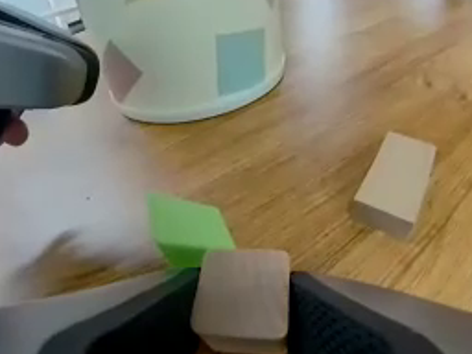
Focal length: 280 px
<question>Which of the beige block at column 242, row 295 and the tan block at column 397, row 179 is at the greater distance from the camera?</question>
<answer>The tan block lies farther out.</answer>
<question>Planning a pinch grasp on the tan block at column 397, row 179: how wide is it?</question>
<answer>My estimate is 3.2 cm.</answer>
